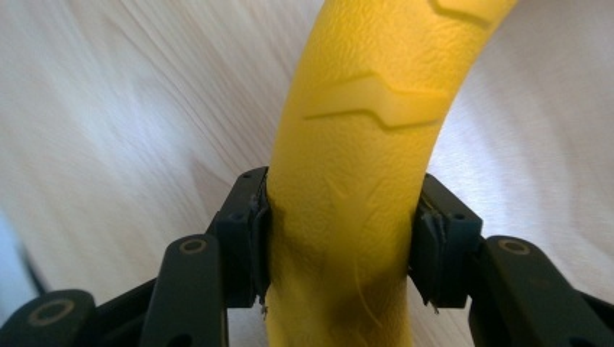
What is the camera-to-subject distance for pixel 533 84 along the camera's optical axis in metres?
0.122

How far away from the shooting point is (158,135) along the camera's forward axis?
0.474ft

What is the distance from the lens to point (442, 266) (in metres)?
0.071

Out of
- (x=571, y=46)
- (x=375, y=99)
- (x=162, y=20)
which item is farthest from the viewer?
(x=162, y=20)

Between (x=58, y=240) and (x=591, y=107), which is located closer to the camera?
(x=591, y=107)

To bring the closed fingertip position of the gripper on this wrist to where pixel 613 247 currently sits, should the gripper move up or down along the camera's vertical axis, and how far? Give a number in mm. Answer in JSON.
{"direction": "down", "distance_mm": 23}

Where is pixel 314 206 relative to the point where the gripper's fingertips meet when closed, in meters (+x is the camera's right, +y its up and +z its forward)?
(-0.007, -0.001, -0.043)

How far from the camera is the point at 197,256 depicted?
66 millimetres

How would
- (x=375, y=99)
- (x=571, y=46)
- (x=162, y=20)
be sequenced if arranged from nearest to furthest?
(x=375, y=99) → (x=571, y=46) → (x=162, y=20)

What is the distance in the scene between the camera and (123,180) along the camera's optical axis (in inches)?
5.86

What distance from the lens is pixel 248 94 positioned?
0.452 ft

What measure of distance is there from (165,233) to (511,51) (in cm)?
16.7

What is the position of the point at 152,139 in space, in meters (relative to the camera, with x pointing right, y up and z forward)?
(-0.071, 0.016, 0.145)

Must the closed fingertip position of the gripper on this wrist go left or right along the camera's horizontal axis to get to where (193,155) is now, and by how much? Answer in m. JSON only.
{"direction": "left", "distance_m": 0.060}

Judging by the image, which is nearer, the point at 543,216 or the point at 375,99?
the point at 375,99

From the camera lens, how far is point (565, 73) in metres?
0.120

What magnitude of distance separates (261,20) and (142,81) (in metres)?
0.061

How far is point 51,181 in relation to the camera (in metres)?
0.155

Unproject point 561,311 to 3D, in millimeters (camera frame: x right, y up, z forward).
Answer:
(41, -22, 50)

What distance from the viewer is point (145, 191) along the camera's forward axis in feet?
0.485

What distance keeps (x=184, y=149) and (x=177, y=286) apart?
98mm

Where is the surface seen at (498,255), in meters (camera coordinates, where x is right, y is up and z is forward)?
(0.039, -0.017, 0.064)

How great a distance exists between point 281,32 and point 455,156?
0.089 m

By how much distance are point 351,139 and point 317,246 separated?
0.085 feet

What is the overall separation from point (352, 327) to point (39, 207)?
16.7 centimetres

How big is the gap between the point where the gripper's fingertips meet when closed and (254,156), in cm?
4.4

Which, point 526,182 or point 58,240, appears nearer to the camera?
point 526,182
